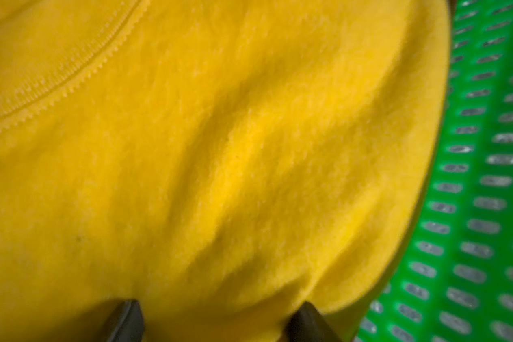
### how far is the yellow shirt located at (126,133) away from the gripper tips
2.6 inches

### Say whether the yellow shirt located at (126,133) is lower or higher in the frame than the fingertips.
higher

